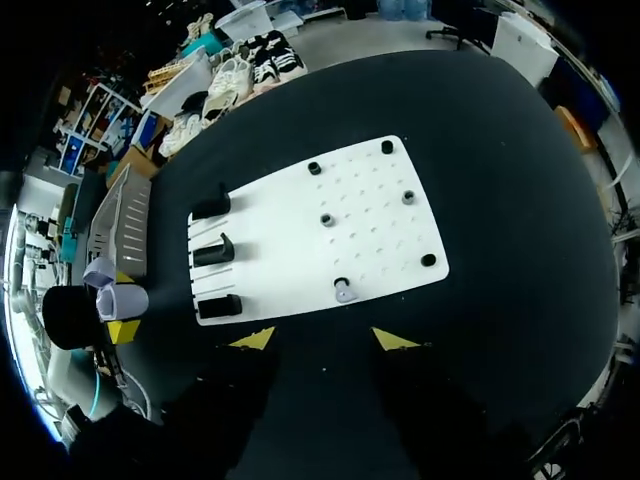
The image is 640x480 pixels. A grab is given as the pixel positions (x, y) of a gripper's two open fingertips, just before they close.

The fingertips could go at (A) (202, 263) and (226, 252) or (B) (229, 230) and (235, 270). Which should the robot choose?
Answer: B

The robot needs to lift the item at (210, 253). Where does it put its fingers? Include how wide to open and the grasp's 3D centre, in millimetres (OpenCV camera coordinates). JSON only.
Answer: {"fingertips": [[219, 238], [223, 273]], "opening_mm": 42, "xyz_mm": [-120, 6, 225]}

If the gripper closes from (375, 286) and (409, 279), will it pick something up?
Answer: No

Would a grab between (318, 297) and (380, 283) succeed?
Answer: Yes

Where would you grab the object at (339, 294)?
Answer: [[342, 269], [355, 311]]

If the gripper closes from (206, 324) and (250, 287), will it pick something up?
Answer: Yes

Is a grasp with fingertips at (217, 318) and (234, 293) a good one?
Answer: No

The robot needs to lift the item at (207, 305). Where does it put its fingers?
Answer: [[222, 288], [229, 325]]

